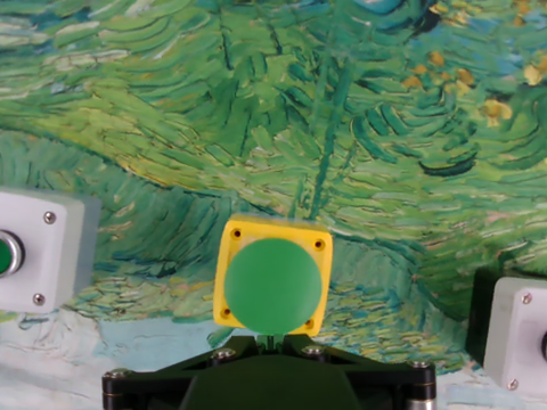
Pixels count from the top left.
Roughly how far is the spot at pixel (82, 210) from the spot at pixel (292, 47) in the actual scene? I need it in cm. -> Somewhere around 19.2 centimetres.
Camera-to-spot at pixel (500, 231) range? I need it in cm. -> I'd estimate 39.8 centimetres.
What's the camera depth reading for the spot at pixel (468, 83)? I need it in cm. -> 38.8 centimetres, roughly.
